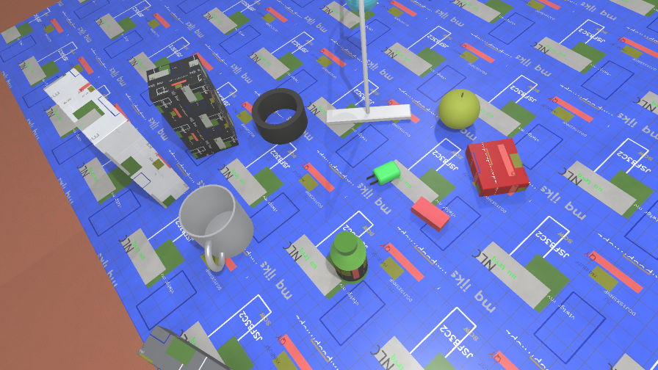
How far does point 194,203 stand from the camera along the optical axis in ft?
2.049

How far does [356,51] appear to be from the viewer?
84.6 centimetres

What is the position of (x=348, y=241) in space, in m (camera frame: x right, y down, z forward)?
(0.025, 0.075, 0.514)

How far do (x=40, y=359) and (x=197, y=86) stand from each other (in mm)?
1572

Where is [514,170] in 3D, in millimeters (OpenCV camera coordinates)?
(299, -23, 632)

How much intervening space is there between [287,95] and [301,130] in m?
0.074

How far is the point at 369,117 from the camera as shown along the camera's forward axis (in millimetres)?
741

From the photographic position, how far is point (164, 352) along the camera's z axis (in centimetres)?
55.0

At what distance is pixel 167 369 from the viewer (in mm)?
539

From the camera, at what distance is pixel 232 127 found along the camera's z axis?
0.757 m

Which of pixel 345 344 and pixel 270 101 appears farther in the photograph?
pixel 270 101

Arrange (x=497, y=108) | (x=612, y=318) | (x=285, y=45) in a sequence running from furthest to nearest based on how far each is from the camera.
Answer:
(x=285, y=45) > (x=497, y=108) > (x=612, y=318)

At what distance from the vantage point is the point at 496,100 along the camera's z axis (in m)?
0.738

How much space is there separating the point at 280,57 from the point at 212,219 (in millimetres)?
398

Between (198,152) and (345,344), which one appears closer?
(345,344)

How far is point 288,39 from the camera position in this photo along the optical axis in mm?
893

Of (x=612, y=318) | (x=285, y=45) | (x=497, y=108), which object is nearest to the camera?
(x=612, y=318)

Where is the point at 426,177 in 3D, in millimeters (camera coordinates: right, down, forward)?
(168, -13, 677)

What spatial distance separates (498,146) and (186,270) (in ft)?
1.836

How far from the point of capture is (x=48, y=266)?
1752 mm

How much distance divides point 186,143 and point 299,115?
0.212 m

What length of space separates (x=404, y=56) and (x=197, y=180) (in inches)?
19.25
